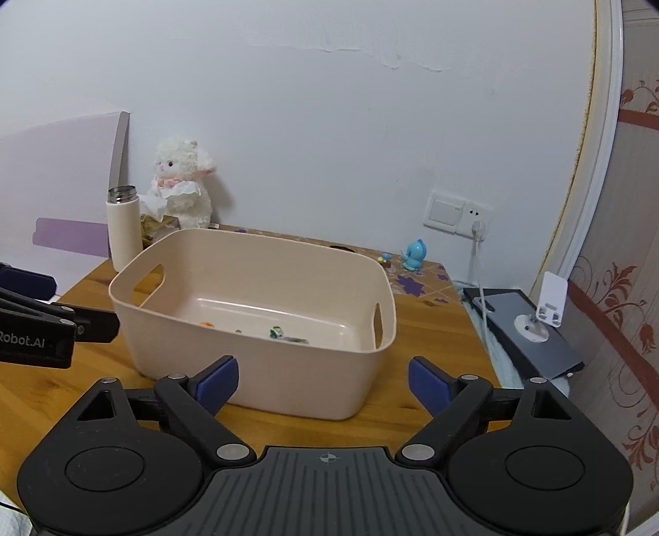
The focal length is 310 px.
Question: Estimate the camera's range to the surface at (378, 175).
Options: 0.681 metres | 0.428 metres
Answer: 0.681 metres

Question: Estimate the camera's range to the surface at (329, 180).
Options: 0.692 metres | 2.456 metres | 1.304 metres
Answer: 0.692 metres

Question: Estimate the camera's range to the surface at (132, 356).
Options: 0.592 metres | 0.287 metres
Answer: 0.287 metres

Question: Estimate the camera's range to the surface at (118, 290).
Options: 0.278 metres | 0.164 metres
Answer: 0.278 metres

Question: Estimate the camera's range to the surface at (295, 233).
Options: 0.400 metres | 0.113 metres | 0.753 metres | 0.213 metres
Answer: 0.753 metres

